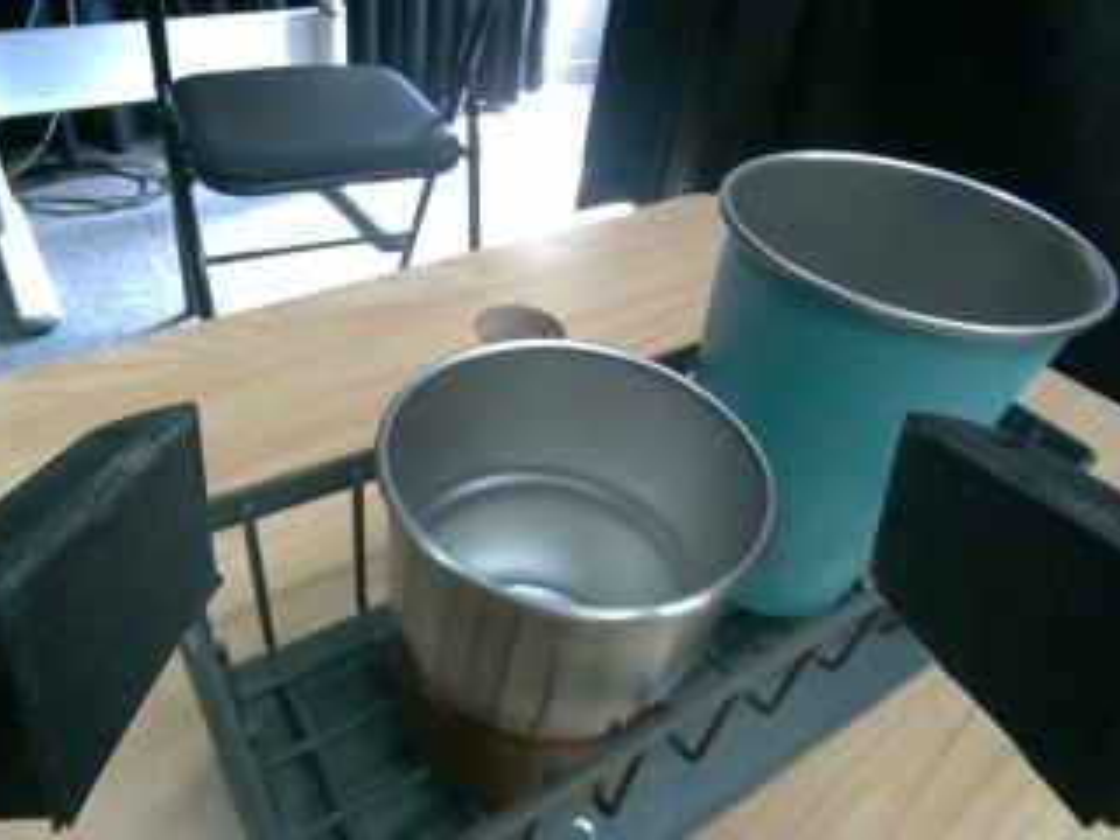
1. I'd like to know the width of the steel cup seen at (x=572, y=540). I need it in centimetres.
Close to 7.2 centimetres.
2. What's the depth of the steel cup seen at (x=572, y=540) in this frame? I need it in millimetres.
About 191 millimetres from the camera.
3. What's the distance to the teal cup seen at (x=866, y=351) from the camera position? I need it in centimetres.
About 15.9 centimetres from the camera.
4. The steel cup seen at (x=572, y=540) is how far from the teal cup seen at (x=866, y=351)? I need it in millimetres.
Estimated: 80 millimetres.
